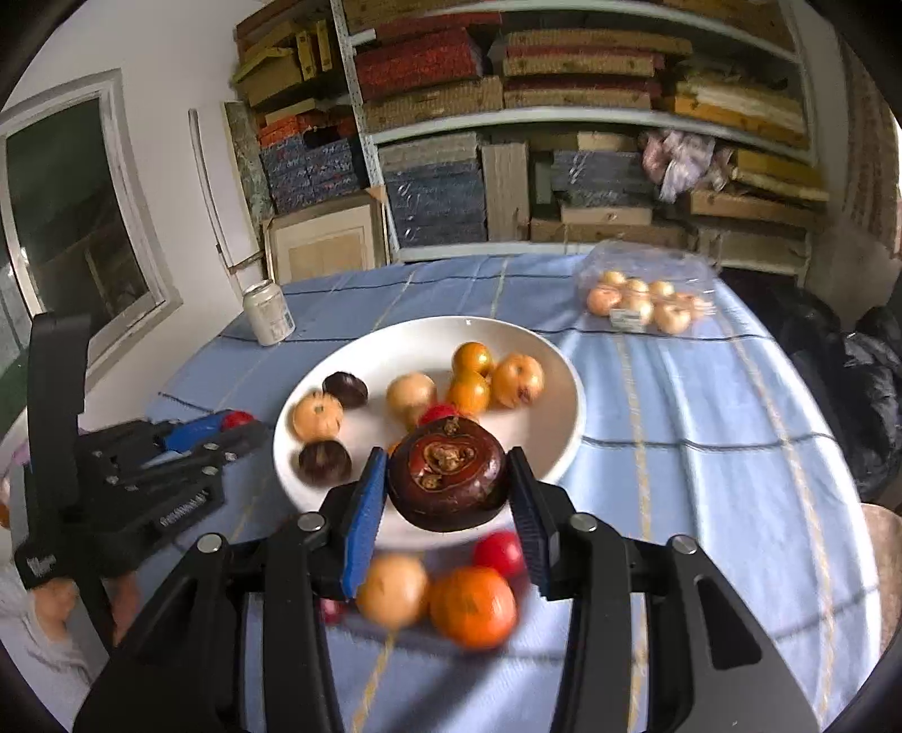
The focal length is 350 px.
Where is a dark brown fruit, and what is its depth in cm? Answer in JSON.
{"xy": [446, 482], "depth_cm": 10.9}
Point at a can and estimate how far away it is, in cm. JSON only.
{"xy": [264, 304], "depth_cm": 44.8}
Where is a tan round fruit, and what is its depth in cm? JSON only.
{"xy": [393, 596], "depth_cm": 15.9}
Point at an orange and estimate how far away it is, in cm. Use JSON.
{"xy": [471, 604], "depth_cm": 14.4}
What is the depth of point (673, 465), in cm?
21.8
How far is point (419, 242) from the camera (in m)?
1.389
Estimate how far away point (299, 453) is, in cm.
27.2
